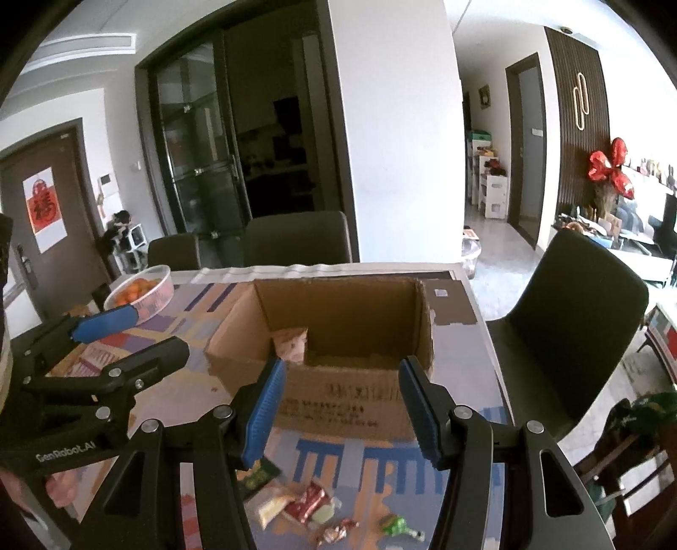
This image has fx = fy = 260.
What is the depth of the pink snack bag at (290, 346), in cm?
39.4
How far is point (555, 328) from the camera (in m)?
0.50
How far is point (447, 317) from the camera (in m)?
0.47
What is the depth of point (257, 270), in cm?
73.5
